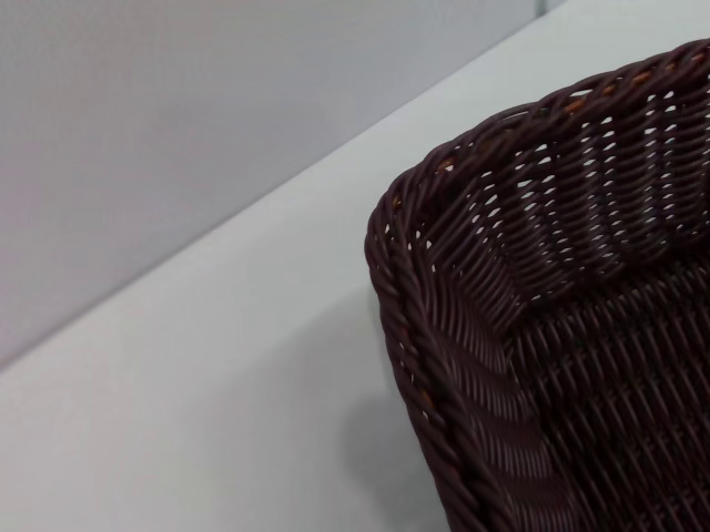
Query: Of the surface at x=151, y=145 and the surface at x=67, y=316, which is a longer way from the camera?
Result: The surface at x=67, y=316
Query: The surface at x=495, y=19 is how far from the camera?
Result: 489 millimetres
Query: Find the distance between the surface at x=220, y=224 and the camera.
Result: 486 millimetres
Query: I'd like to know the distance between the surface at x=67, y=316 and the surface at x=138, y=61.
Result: 200 millimetres
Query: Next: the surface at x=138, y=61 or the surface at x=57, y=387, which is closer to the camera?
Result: The surface at x=138, y=61
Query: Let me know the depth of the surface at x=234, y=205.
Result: 479 millimetres
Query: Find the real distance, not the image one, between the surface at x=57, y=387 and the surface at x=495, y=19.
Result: 395 millimetres
